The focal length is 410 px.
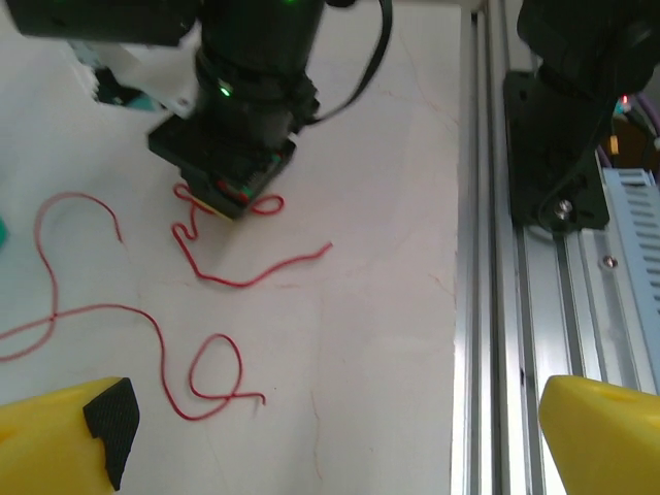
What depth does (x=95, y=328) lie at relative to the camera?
279mm

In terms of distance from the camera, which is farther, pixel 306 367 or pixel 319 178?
pixel 319 178

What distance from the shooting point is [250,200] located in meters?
0.241

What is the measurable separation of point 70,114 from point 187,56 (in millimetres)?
255

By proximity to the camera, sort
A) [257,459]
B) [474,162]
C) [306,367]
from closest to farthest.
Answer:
[257,459]
[306,367]
[474,162]

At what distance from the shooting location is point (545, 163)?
339 mm

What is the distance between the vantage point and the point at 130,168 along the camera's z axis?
36.8 cm

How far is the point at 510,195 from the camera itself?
13.01 inches

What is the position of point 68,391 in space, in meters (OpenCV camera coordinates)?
(-0.056, 0.031, 0.086)

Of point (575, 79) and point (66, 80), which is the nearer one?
point (575, 79)

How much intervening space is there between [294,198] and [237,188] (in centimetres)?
11.3

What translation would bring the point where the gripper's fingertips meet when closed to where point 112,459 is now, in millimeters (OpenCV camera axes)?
(-49, 11, -7)

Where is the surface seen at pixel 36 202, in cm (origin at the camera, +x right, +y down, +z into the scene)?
(-25.5, -3.8, 34.8)

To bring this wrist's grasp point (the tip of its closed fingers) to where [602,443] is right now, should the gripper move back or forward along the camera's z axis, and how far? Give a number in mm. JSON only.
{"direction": "back", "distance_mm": 19}

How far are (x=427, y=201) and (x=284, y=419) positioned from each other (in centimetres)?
19.9

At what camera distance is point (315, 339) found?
27.0cm

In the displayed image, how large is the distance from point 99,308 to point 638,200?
0.426 meters

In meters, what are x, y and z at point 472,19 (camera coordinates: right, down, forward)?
(0.187, -0.299, 0.528)

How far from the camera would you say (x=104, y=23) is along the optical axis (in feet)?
0.500

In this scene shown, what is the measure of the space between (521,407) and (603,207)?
17.8 cm

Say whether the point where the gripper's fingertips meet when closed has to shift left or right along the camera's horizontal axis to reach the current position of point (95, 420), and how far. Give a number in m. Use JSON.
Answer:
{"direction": "left", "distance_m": 0.049}

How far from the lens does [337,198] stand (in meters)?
0.339

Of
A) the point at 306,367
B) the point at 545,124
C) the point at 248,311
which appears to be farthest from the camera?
the point at 545,124

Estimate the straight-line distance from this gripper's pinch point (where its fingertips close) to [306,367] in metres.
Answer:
0.172

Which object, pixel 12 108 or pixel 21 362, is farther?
pixel 12 108

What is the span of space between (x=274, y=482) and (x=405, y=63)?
0.418 m

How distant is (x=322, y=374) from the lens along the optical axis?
0.257 m
